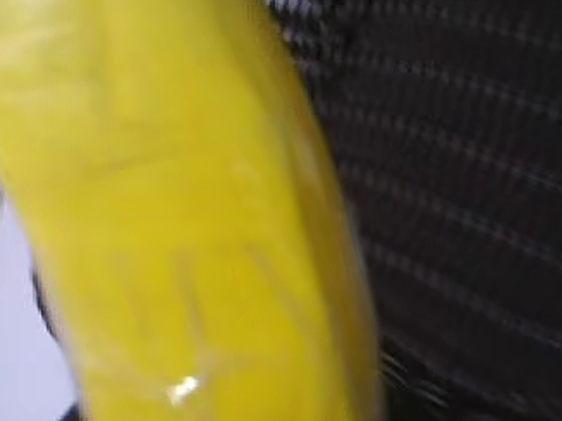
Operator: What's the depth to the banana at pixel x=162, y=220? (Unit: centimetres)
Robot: 8.0
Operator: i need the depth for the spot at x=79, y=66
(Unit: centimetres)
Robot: 7.6
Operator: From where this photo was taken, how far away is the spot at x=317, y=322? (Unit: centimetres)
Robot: 8.4
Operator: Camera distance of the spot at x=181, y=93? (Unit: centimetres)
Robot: 7.7
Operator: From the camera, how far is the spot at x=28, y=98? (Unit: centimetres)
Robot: 7.7
